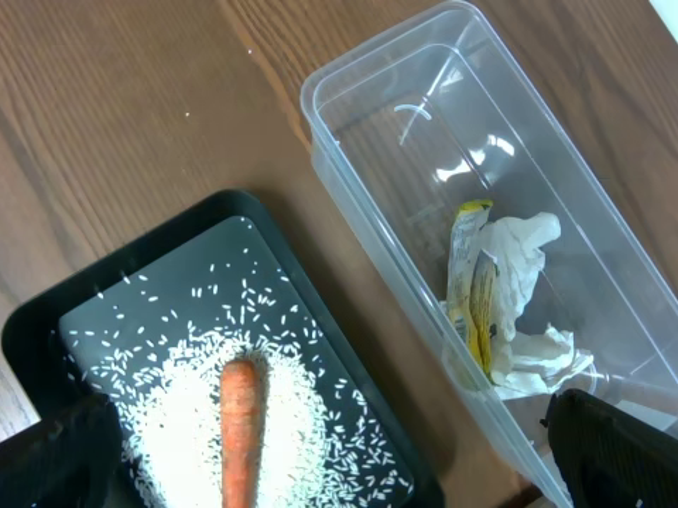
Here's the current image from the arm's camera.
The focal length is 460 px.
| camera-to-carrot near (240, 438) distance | 0.312 m |
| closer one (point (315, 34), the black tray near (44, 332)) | the black tray near (44, 332) |
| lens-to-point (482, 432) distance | 0.354 m |
